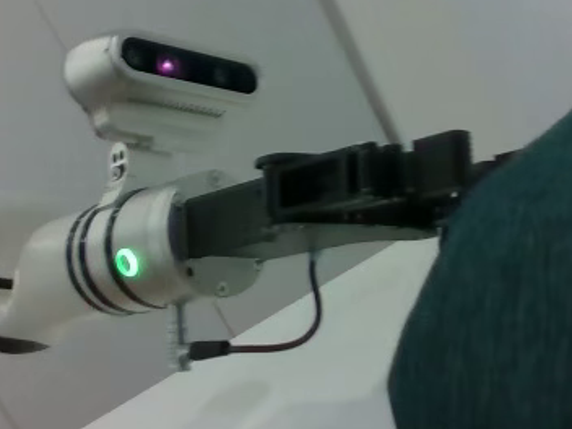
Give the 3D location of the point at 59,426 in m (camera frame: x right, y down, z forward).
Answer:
(-0.350, 0.328, 1.527)

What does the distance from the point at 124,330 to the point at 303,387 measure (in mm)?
892

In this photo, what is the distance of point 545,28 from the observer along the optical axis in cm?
88.6

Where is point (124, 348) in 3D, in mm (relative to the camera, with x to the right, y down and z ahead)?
(-249, 207, 1514)

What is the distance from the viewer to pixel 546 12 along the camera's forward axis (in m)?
0.868

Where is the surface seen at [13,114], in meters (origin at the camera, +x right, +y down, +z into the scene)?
(-0.384, -0.141, 1.407)

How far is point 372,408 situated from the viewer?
584mm

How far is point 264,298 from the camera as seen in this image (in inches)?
60.38

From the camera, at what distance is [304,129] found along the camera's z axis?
1.476 meters

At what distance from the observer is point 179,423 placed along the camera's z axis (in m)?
0.692

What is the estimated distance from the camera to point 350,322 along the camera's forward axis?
0.722m

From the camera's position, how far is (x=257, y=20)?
1.427 metres

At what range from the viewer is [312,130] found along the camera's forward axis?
1478mm
